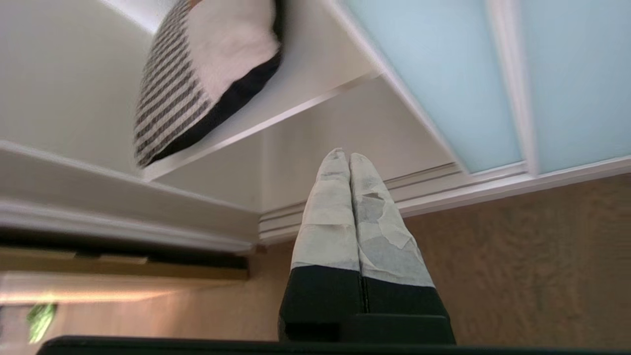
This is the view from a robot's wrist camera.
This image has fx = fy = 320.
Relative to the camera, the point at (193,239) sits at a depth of 97cm.
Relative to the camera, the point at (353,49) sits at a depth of 49cm.
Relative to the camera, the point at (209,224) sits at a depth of 99cm.
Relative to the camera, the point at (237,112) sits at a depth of 64cm.
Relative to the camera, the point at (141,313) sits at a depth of 160cm.
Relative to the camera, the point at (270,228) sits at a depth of 113cm.
